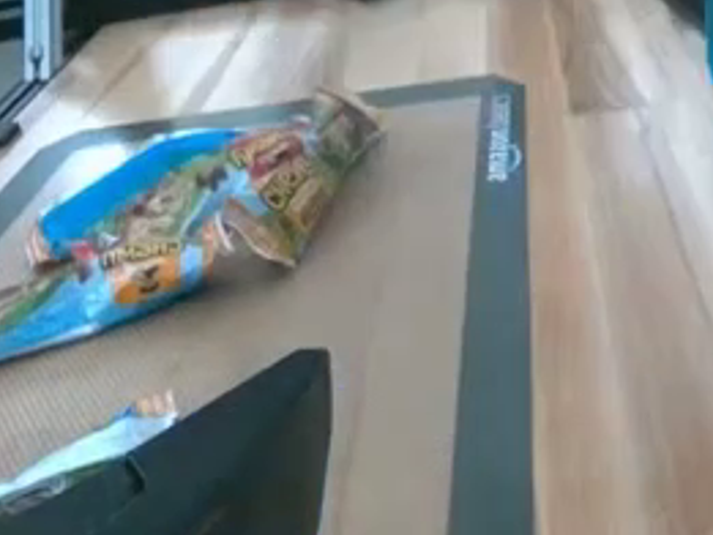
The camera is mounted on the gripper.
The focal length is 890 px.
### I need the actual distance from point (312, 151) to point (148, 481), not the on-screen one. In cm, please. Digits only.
35.2

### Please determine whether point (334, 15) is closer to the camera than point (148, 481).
no

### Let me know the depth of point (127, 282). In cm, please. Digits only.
37.3

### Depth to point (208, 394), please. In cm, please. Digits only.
33.2

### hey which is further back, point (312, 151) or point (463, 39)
point (463, 39)

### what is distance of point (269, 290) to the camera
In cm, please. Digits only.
37.7

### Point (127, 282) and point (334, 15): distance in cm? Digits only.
35.6

